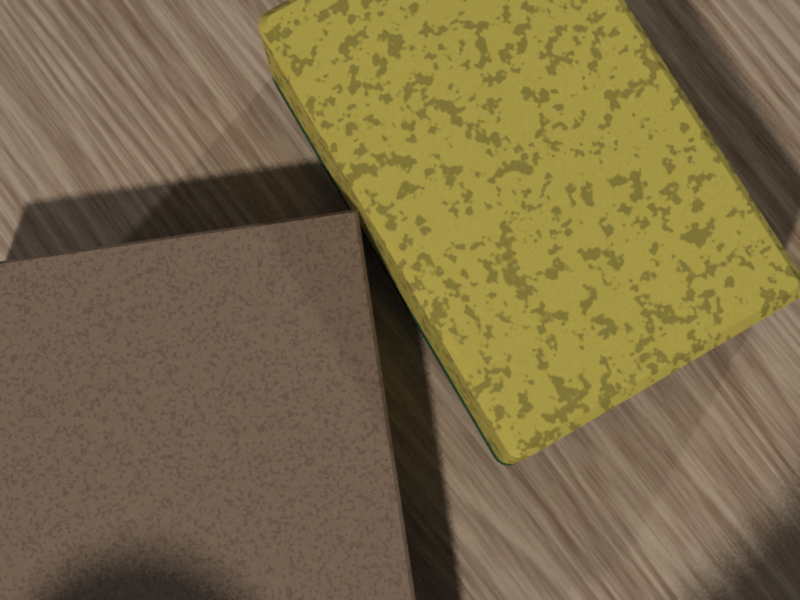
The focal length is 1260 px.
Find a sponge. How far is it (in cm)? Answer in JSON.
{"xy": [530, 197], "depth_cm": 26.4}
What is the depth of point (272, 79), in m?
0.307
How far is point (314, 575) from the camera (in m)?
0.263
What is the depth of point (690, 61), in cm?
30.8
